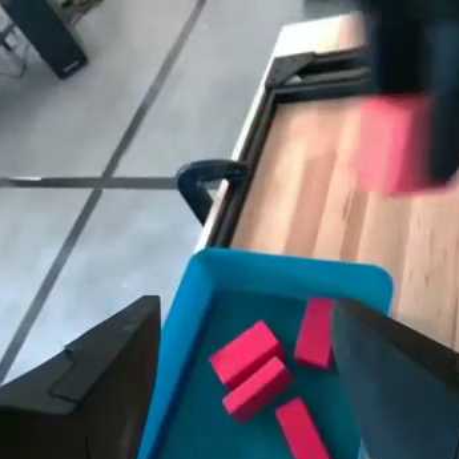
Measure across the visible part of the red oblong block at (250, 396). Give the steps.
Real size ~ 5.8 cm
Edge pixels: (231, 413), (285, 368)
Size in the image = sqrt((285 - 231)**2 + (413 - 368)**2) = 70 px
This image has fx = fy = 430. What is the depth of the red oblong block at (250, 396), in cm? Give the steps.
Depth = focal length * real size / size in the image = 430 * 5.8 / 70 = 35.6 cm
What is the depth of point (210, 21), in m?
2.62
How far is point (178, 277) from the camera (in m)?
1.62
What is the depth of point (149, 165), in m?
2.08
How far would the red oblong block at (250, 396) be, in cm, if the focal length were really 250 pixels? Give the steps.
Depth = focal length * real size / size in the image = 250 * 5.8 / 70 = 20.7 cm
